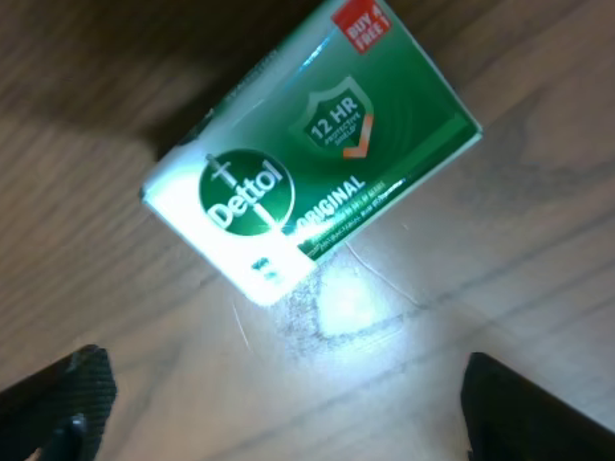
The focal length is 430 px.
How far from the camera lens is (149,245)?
15.9 cm

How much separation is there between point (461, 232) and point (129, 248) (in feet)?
0.408

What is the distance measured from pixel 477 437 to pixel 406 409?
11.0 cm

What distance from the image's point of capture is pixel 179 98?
140 millimetres

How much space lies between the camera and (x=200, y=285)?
0.166m

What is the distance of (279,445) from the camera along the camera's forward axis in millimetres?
198

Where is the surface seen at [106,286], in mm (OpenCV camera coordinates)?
(-79, 22, 164)

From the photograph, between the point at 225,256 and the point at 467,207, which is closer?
the point at 225,256

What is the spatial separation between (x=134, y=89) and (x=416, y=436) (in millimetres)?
187

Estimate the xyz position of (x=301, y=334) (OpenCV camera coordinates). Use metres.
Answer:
(-0.003, 0.043, 0.176)

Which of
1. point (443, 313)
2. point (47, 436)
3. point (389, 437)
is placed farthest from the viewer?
point (389, 437)

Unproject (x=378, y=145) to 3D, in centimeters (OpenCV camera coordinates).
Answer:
(2.0, -2.4, 12.1)

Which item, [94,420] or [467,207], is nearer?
[94,420]

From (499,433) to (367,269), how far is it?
88mm

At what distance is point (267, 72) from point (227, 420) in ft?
0.497

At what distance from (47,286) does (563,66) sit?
0.201m

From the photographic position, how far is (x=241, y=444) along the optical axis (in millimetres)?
197

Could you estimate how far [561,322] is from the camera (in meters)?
0.179

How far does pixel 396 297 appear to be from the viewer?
172mm

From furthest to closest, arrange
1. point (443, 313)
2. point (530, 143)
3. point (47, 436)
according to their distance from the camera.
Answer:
point (443, 313), point (530, 143), point (47, 436)

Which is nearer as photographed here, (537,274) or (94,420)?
(94,420)

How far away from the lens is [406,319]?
0.577ft

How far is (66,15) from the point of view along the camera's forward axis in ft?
0.423
